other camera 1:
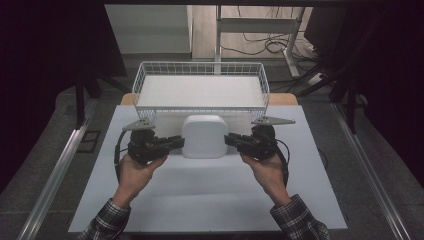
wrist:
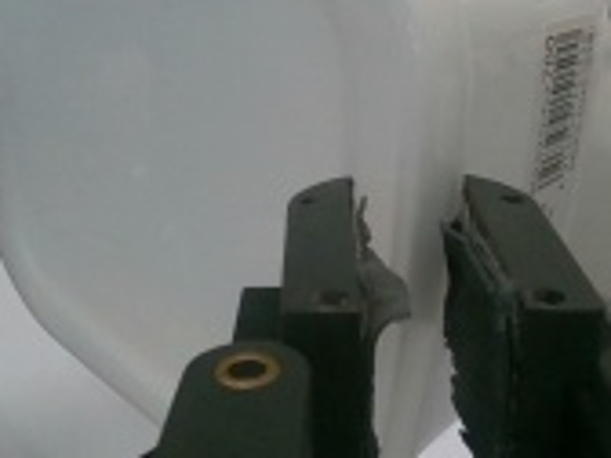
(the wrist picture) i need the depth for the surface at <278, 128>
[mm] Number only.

127

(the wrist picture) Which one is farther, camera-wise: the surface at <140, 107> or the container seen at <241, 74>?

surface at <140, 107>

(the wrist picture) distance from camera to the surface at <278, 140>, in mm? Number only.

128

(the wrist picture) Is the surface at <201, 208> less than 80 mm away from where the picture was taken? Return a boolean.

False

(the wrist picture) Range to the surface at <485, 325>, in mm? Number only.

82

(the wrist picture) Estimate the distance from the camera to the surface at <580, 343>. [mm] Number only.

73

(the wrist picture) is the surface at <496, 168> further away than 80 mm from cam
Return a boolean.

True

